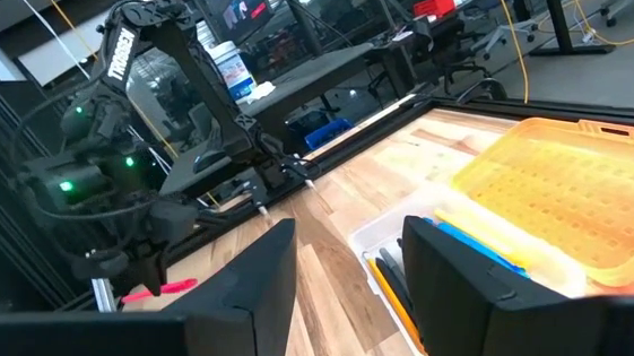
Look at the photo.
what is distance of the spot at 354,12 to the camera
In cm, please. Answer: Depth: 363.4 cm.
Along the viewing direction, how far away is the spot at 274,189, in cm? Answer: Depth: 75.6 cm.
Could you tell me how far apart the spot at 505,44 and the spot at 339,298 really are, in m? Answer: It comes to 3.993 m.
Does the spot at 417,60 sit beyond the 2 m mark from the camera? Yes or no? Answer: yes
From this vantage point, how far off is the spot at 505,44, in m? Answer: About 3.620 m from the camera.
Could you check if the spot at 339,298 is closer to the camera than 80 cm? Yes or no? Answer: yes
